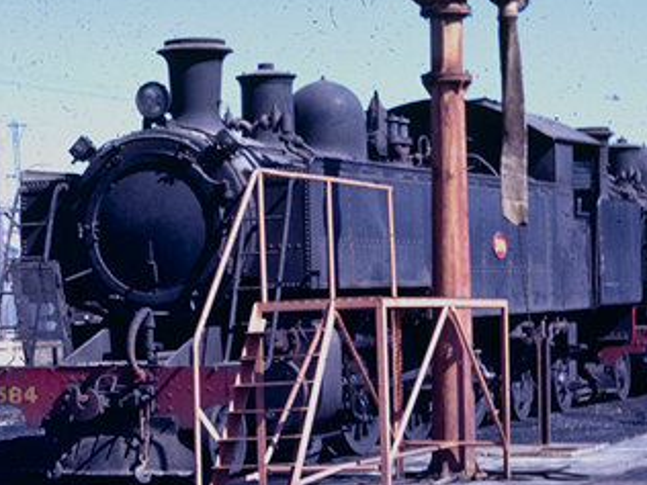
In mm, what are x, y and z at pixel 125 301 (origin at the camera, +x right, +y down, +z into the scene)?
(-1806, 542, 13625)

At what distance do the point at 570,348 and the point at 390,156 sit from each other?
5360mm

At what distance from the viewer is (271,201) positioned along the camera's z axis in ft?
43.5

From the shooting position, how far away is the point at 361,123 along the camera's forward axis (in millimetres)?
15279

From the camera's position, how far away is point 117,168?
1371 centimetres

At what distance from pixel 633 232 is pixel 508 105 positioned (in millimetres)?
7724

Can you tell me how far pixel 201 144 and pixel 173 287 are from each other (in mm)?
1304

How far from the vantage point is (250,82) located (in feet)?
47.8

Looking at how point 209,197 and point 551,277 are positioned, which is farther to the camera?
point 551,277

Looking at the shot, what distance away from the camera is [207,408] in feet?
41.7

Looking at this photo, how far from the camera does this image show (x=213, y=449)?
12.6 meters

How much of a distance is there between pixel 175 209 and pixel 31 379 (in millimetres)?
1984

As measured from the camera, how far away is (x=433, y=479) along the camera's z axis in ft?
45.1

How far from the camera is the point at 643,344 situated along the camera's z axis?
22.0m

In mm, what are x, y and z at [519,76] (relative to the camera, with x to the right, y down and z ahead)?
(1879, -1594, 14629)

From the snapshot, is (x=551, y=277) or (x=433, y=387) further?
(x=551, y=277)

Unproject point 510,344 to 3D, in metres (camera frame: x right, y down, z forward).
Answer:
(2.29, 1.26, 18.46)

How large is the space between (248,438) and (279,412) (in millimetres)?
1343

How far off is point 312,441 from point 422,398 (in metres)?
2.79

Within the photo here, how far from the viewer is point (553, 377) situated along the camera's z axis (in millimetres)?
20256

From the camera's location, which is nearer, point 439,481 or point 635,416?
point 439,481
